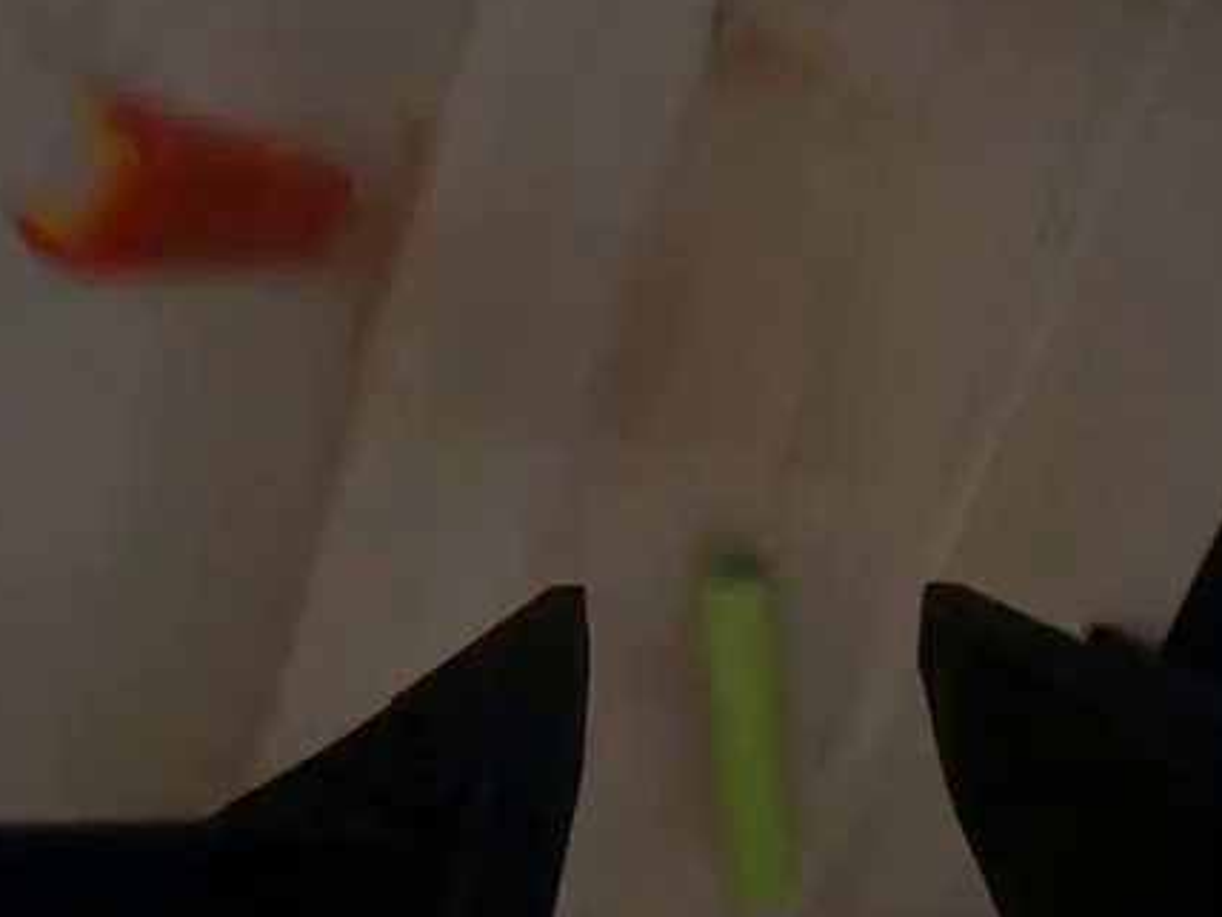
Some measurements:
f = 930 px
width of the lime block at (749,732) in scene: 1.9 centimetres
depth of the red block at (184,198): 13.6 centimetres
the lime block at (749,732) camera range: 22.0 centimetres
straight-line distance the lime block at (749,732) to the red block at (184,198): 16.2 centimetres
